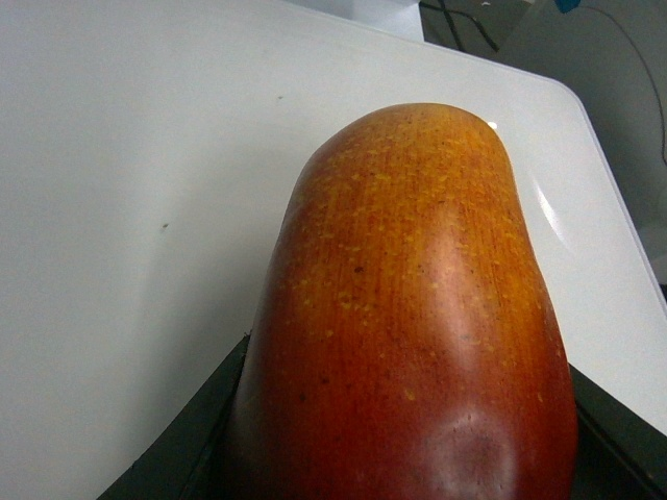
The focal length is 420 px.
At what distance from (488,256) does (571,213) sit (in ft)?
0.54

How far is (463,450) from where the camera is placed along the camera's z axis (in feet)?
0.18

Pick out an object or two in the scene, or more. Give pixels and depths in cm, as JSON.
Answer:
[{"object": "dark red mango", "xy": [418, 313], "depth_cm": 5.9}]

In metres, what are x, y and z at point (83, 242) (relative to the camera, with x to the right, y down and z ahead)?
(-0.075, -0.005, 0.121)

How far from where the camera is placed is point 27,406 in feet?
0.33

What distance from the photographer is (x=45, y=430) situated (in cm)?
9.8

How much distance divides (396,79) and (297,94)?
0.05 m

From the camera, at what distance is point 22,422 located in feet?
0.32

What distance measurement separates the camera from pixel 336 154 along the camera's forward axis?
7.7cm

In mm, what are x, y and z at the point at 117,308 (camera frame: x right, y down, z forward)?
(-62, 14, 115)

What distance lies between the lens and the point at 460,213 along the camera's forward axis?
2.62 inches

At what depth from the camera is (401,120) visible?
0.08 meters

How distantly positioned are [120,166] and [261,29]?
94 mm

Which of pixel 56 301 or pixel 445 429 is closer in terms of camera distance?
pixel 445 429

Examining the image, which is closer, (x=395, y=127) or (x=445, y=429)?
(x=445, y=429)

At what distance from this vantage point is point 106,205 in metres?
0.13

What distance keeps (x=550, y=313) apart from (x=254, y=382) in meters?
0.05

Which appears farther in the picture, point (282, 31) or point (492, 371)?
point (282, 31)
